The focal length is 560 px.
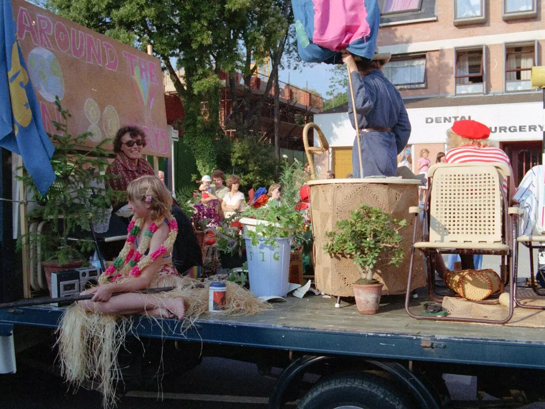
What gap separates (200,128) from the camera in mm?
19496

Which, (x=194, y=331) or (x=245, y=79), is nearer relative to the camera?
(x=194, y=331)

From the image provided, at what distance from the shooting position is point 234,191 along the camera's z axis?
8503 mm

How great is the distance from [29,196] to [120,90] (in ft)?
5.73

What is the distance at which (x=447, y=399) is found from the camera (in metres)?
2.90

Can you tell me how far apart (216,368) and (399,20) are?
18.8 metres

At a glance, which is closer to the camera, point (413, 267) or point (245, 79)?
point (413, 267)

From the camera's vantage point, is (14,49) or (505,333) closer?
(505,333)

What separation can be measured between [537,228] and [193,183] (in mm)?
17582

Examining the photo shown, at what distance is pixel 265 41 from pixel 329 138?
14.5 feet

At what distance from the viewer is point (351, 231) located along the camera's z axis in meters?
3.32

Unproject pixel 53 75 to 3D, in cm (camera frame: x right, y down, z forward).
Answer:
(-170, -100, 436)

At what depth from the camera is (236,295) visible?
3333 mm

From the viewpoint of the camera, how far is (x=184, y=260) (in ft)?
13.9

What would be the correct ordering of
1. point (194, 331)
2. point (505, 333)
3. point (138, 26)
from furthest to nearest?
1. point (138, 26)
2. point (194, 331)
3. point (505, 333)

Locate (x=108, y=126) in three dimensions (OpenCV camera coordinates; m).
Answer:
(-1.45, -0.69, 4.94)

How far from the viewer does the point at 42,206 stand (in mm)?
3876

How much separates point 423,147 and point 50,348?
17.6 meters

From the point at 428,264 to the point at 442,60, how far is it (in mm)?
18456

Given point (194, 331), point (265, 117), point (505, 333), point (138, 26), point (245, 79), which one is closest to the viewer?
point (505, 333)

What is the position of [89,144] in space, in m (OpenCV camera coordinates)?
(-1.53, -0.50, 4.68)

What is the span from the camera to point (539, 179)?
3.68 metres

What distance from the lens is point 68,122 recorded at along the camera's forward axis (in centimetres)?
443
